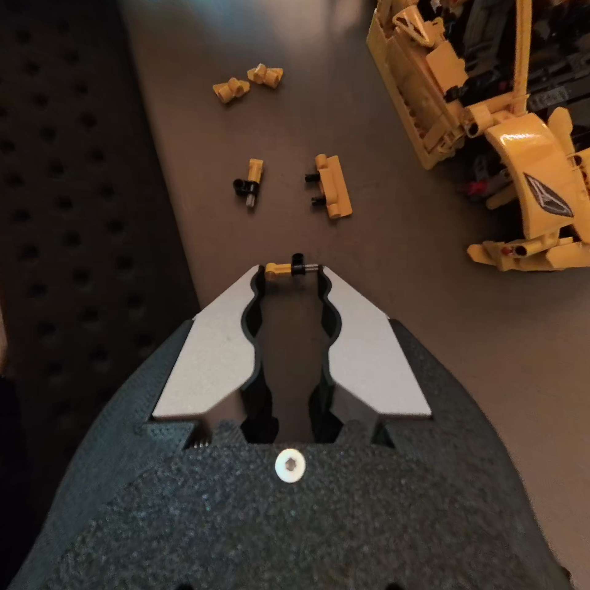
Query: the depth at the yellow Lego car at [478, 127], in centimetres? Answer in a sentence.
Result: The yellow Lego car at [478, 127] has a depth from the camera of 11.9 cm.
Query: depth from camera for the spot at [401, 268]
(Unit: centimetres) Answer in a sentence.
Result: From where the picture was taken, the spot at [401, 268] is about 15.6 cm away.
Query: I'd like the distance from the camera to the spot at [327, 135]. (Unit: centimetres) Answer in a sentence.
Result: The spot at [327, 135] has a depth from the camera of 16.5 cm.
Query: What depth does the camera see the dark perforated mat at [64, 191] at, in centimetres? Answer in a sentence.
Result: The scene depth at the dark perforated mat at [64, 191] is 13.7 cm.
